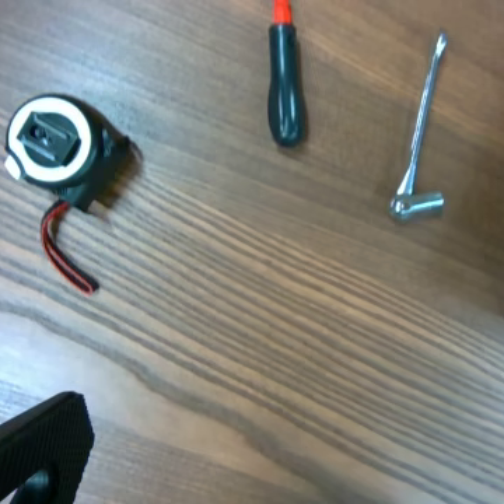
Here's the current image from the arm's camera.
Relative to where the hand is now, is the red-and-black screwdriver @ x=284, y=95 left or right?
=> left
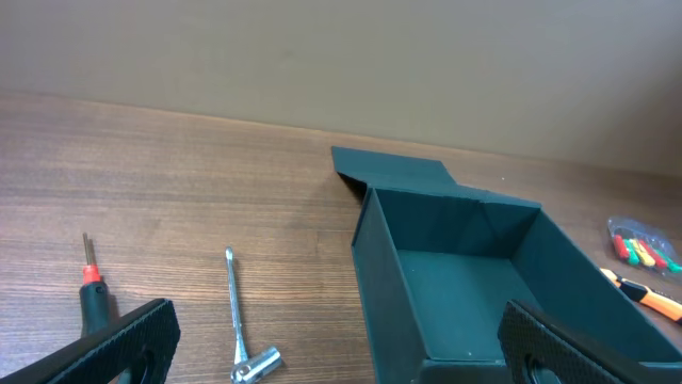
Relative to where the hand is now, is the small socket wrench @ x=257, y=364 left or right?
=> left
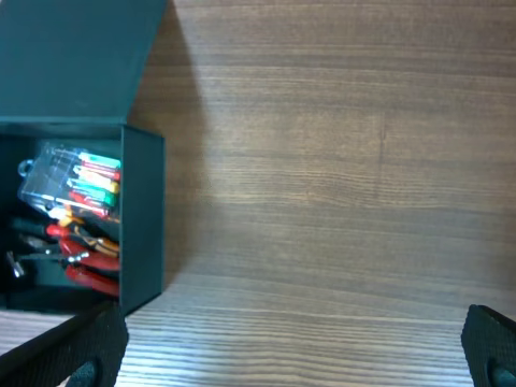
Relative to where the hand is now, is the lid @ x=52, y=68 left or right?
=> left
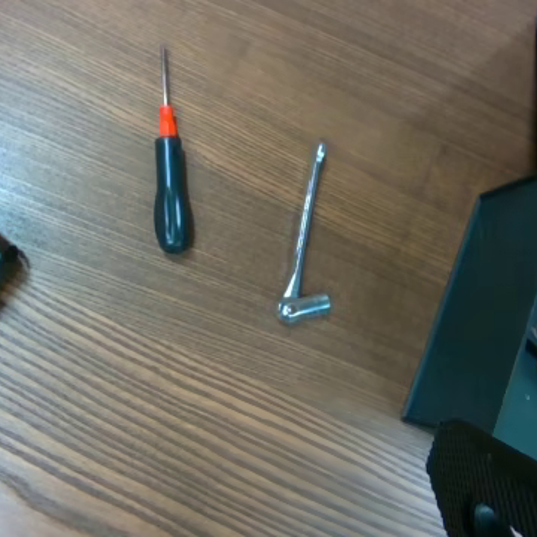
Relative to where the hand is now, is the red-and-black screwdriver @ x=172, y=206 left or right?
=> left
